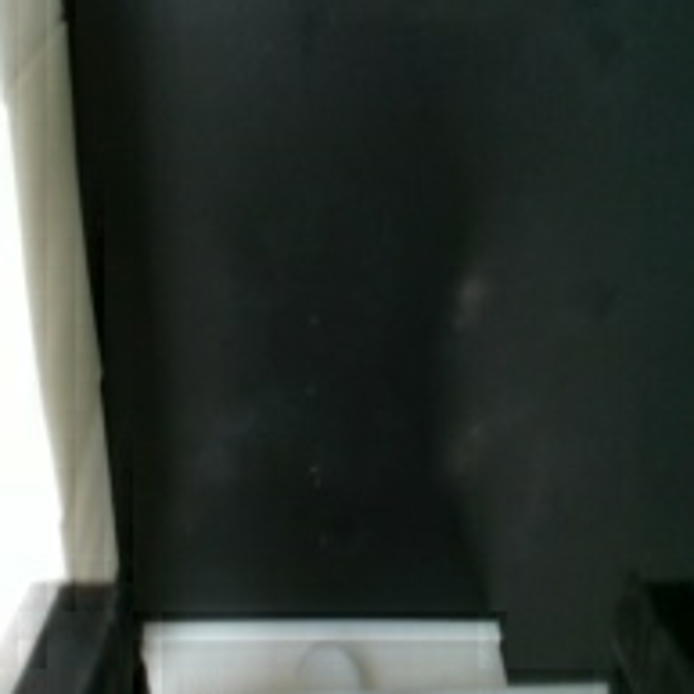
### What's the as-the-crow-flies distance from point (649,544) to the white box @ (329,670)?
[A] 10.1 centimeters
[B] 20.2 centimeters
A

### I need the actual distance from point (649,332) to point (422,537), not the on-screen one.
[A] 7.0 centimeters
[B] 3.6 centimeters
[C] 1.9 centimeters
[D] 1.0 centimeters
A

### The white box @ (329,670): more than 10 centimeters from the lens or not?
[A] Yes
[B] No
A

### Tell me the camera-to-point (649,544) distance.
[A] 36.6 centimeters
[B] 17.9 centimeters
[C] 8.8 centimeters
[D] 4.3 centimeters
B

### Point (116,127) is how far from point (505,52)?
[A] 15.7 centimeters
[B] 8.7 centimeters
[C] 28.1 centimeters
B

